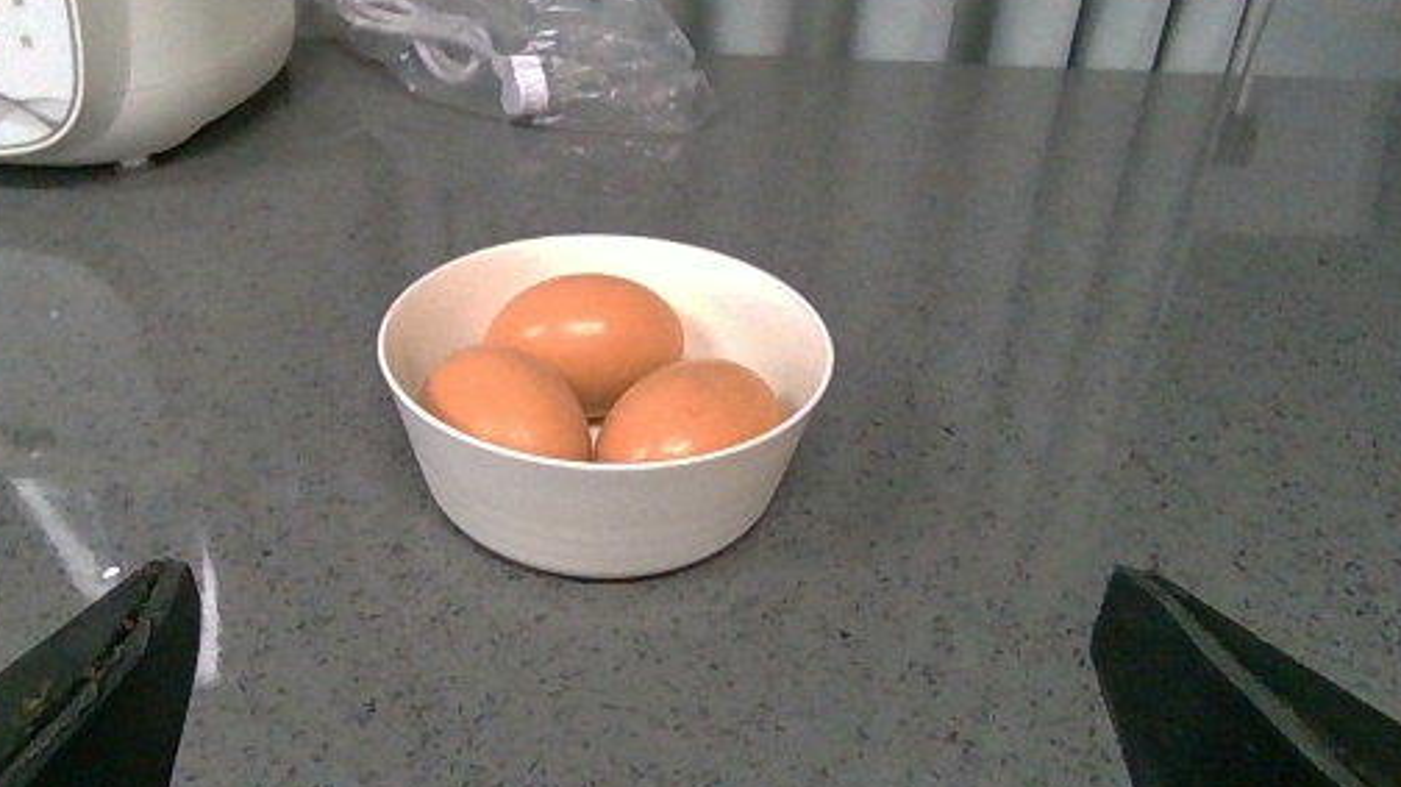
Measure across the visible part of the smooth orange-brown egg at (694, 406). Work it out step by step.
True size ≈ 4.4 cm
Endpoints: (601, 430), (768, 388)
Size in the image = √((768 - 601)² + (430 - 388)²) = 172 px
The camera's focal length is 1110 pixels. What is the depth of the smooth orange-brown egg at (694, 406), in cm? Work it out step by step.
Distance from the camera = focal length · true size / size in the image = 1110 · 4.4 / 172 = 28.4 cm
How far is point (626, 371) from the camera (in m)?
0.308
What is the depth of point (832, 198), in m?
0.494
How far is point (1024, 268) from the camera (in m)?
0.432
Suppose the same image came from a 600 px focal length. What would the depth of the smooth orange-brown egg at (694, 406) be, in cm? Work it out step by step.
Distance from the camera = focal length · true size / size in the image = 600 · 4.4 / 172 = 15.3 cm
